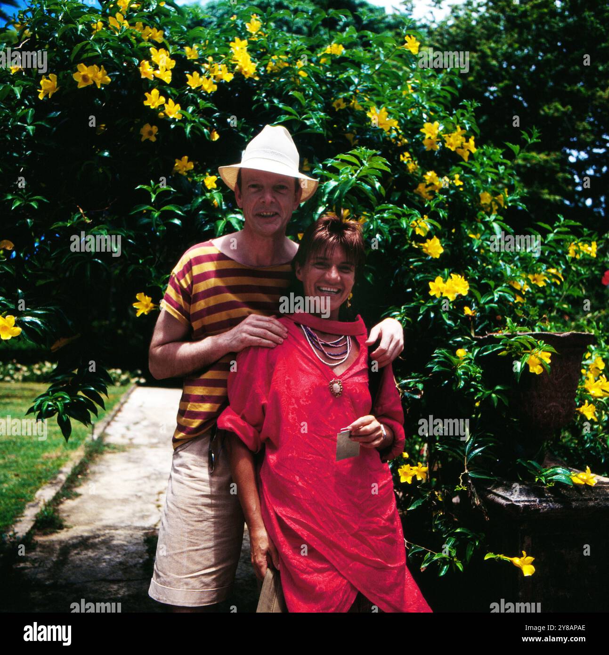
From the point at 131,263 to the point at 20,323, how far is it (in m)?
0.52

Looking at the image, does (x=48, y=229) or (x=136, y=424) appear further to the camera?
(x=136, y=424)

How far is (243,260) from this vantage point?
2.23m

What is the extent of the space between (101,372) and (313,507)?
3.94 feet

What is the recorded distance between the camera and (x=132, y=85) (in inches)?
102

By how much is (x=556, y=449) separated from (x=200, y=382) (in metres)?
2.26

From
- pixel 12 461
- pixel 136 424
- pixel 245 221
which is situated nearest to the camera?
pixel 245 221

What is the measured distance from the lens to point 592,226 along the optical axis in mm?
10070

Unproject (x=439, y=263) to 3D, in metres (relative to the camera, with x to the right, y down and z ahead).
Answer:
(0.62, -0.29, 2.80)

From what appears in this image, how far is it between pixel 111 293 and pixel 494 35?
10697 millimetres

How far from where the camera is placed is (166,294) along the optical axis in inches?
86.3

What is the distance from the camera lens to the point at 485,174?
303 centimetres

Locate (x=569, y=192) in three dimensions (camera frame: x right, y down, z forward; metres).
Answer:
(4.60, -2.33, 10.52)

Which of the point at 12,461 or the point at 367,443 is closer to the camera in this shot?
the point at 367,443

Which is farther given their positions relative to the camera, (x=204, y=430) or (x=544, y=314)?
(x=544, y=314)

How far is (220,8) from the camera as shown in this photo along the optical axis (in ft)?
12.5

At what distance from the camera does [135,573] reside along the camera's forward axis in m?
3.90

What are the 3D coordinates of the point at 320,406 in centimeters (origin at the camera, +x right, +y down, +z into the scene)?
(5, 25, 188)

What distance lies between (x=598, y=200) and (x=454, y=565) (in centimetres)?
1017

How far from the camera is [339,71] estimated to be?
2969 millimetres

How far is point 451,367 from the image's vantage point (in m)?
2.58

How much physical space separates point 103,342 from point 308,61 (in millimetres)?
1720

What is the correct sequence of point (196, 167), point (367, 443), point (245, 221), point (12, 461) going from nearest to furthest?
point (367, 443) < point (245, 221) < point (196, 167) < point (12, 461)
